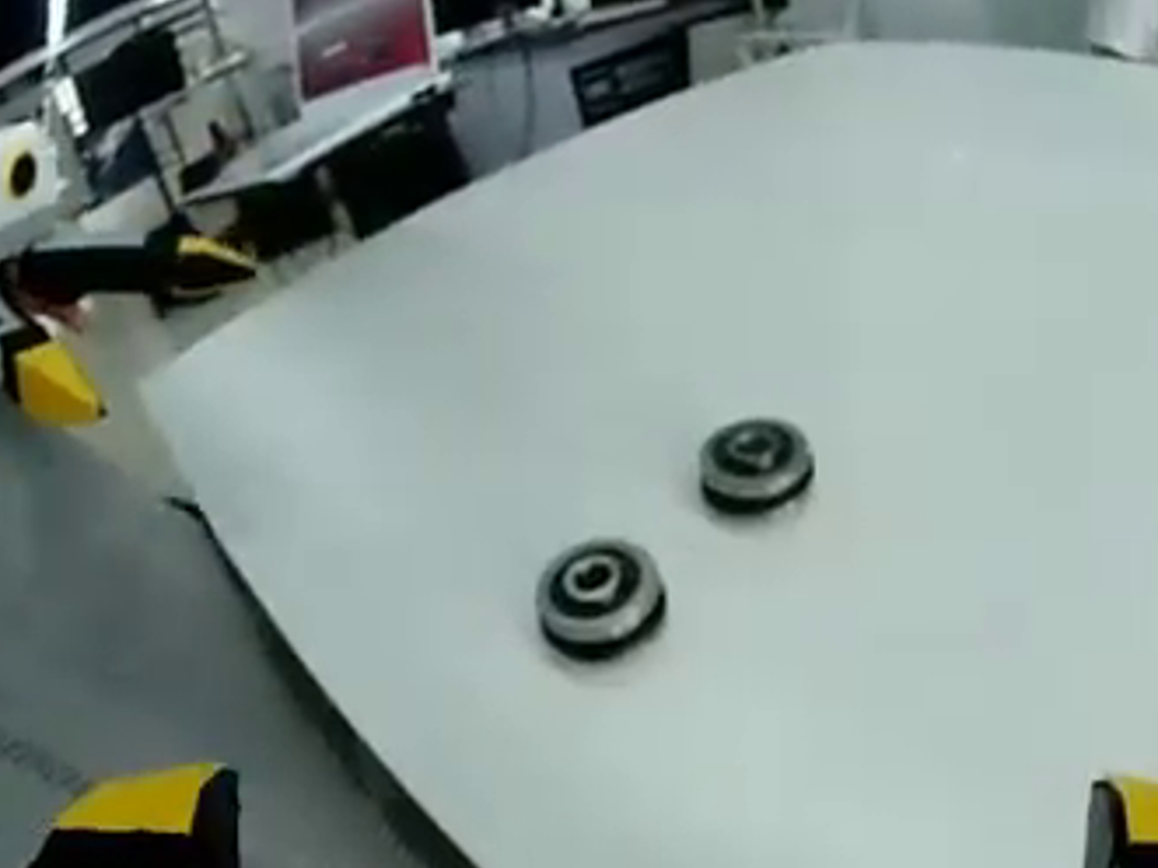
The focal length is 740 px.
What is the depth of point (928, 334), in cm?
34.4
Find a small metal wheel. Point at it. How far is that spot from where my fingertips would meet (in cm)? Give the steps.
Where the fingertips would meet: pixel (678, 759), depth ≈ 12.5 cm
Small metal wheel: pixel (603, 600), depth ≈ 22.7 cm
Ahead = object depth - fingertip depth = 22.7 - 12.5 = 10.2 cm
Right of the fingertips ≈ -2.1 cm
Down from the fingertips ≈ -0.6 cm
Total distance = √(ahead² + right² + down²) = √(10.2² + (-2.1)² + (-0.6)²) = 10.4 cm
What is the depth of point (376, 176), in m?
2.689
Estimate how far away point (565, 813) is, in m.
0.189
